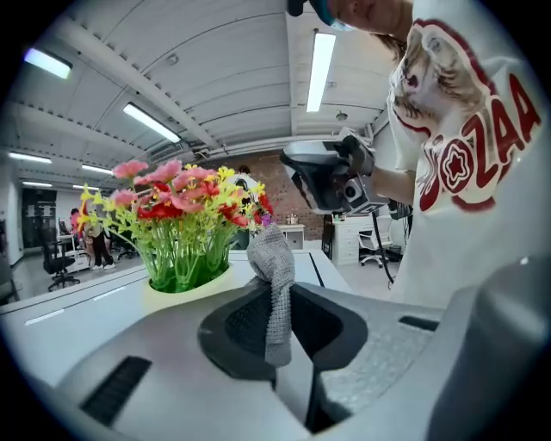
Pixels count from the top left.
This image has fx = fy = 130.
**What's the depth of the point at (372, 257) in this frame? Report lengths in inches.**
About 82 inches from the camera.

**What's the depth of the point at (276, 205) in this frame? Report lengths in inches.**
About 120 inches from the camera.

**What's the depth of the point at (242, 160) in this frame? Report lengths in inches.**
About 121 inches from the camera.

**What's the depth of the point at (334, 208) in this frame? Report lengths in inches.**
About 8 inches from the camera.

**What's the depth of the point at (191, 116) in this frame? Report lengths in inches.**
About 74 inches from the camera.

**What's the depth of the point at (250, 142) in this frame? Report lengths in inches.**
About 106 inches from the camera.

